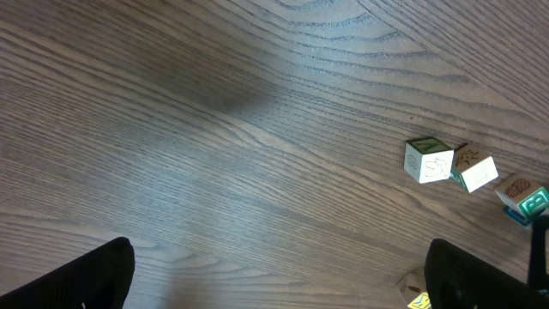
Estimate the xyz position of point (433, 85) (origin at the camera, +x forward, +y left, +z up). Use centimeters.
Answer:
(24.9, -14.2, 6.3)

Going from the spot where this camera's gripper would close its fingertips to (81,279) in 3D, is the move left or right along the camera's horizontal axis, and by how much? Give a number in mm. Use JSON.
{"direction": "left", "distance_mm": 48}

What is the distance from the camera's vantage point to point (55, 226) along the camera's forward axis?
10.55 inches

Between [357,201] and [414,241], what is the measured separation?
0.346ft

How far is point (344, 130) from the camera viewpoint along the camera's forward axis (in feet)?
0.846

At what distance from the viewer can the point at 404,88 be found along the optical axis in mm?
247

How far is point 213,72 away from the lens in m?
0.222

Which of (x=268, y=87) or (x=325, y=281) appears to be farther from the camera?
(x=325, y=281)

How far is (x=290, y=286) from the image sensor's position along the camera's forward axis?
346 millimetres

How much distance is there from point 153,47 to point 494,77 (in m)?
0.296

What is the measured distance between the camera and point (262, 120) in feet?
0.803

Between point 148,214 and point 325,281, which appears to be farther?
point 325,281

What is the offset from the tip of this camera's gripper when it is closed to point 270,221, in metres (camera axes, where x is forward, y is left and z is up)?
(0.201, 0.005, -0.037)

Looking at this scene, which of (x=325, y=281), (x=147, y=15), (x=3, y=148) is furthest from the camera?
(x=325, y=281)

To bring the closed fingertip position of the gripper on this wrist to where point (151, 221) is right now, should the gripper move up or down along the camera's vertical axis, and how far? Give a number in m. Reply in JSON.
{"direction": "down", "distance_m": 0.032}

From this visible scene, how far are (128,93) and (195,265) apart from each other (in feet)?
0.646

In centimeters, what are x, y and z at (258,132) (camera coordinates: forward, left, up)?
(24.9, 1.5, 2.0)

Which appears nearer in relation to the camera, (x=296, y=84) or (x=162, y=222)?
(x=296, y=84)

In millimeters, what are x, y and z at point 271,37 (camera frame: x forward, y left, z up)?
(216, 3, 91)

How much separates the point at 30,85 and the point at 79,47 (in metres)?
0.050

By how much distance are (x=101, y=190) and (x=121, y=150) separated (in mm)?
48

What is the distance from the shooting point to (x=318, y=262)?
1.089 feet

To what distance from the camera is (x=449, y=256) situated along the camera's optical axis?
0.081 m

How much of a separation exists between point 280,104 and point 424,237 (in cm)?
24.5

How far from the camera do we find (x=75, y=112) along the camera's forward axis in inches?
8.78

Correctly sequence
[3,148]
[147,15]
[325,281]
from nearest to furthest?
[147,15], [3,148], [325,281]

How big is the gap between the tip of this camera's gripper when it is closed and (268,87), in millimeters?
164
